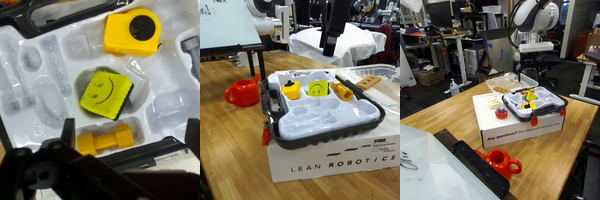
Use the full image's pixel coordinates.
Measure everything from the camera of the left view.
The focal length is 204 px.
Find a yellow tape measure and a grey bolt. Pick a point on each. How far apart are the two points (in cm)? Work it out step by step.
Yellow tape measure: at (133, 32), depth ≈ 22.5 cm
Grey bolt: at (195, 59), depth ≈ 23.1 cm
Difference in the image plane ≈ 7.7 cm
Depth difference = 23.1 - 22.5 = 0.6 cm
Total distance = √(difference in the image plane² + depth difference²) = √(7.7² + 0.6²) = 7.7 cm
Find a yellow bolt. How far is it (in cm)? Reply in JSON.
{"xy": [105, 141], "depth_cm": 24.7}
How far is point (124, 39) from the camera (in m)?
0.231
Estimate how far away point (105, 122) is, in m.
0.252
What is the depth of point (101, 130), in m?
0.257
